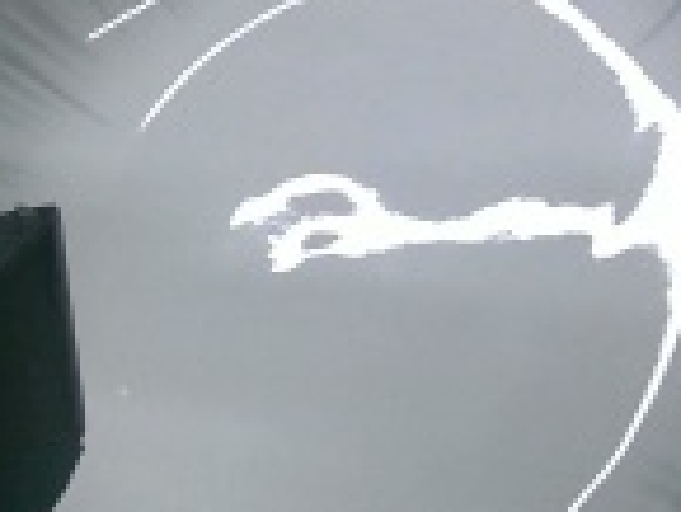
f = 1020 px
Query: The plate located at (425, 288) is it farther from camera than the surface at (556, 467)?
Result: yes
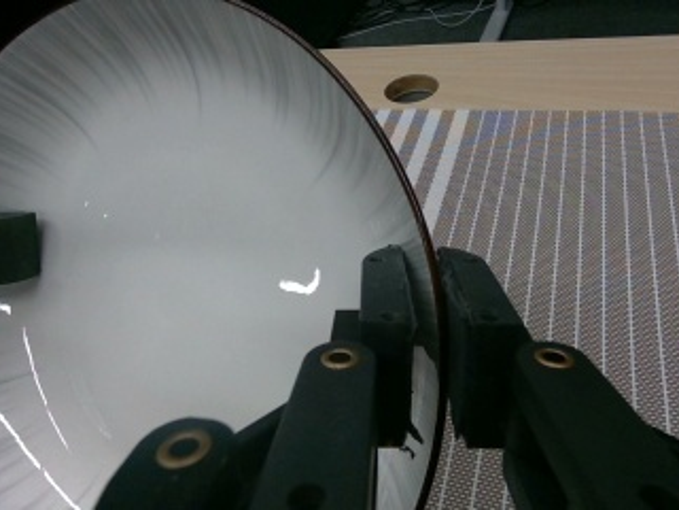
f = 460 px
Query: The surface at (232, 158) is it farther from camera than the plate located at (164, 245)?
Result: no
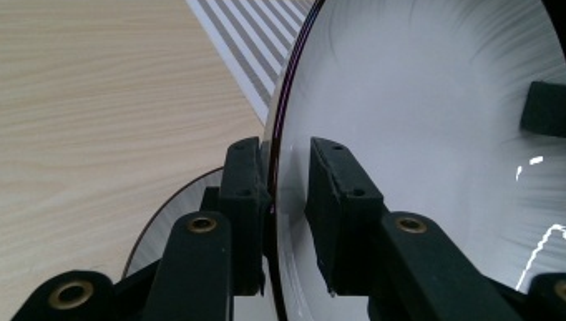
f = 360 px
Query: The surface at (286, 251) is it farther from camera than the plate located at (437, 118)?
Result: no
